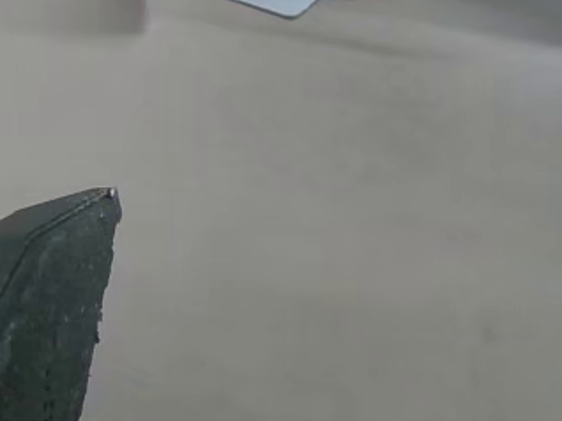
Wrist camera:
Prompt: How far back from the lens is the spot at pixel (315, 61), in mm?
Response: Its depth is about 304 mm.

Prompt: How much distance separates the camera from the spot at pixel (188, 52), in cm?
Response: 30.2 cm.

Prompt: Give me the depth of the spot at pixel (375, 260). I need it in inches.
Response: Its depth is about 8.6 in.

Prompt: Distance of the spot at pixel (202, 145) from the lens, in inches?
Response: I'd say 10.1 in.

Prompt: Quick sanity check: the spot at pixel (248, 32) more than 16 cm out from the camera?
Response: yes

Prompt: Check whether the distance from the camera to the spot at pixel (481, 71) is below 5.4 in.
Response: no

